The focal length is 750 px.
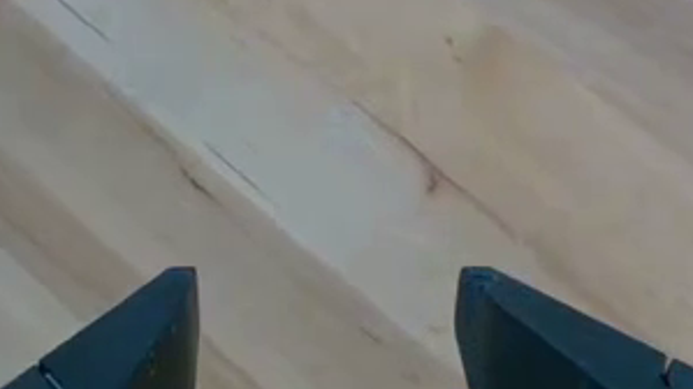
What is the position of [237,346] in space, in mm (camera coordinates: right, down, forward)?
(-36, 49, 246)

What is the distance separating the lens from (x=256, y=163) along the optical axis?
0.248 m

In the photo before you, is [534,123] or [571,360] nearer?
[571,360]

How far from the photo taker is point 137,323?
84 mm

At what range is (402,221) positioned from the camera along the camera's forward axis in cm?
23.9

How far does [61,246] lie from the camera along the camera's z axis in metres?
0.259

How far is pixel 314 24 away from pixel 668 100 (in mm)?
109

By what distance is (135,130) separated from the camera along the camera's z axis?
0.256 m

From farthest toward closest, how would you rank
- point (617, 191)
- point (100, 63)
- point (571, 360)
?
point (100, 63), point (617, 191), point (571, 360)

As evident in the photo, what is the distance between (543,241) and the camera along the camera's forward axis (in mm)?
232

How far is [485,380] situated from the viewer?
0.324 feet

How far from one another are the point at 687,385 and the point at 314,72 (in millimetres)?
185

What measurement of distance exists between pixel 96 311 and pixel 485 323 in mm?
190

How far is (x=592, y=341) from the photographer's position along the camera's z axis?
0.277ft

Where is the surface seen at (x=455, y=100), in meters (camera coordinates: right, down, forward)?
(0.033, -0.029, 0.237)

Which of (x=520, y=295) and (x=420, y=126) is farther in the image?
(x=420, y=126)

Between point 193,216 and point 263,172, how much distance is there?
0.092 feet

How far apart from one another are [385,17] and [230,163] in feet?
0.226

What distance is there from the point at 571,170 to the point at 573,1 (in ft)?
0.166

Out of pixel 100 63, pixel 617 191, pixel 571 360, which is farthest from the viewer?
pixel 100 63

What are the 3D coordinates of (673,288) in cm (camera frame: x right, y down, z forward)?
(9.2, 2.7, 22.5)

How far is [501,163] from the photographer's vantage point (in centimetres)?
23.5

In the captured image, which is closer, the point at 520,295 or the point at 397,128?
the point at 520,295
